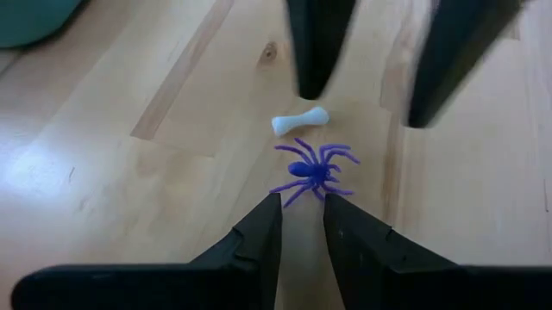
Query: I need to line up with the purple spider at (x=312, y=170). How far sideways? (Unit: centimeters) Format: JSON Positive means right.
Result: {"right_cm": 0.4}
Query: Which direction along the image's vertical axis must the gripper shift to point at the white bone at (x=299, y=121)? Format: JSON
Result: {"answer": "up"}
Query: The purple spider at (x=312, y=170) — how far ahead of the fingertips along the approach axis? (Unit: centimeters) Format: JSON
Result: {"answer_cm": 0.7}
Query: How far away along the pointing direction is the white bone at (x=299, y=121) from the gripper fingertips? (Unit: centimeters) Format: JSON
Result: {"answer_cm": 2.5}
